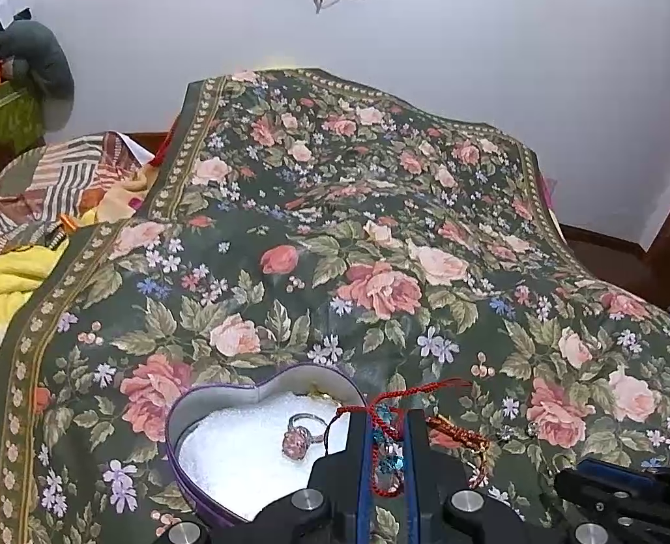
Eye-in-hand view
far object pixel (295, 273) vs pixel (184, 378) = pixel (295, 273)
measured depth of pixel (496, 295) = 30.2 cm
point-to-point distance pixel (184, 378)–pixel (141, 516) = 8.4 cm
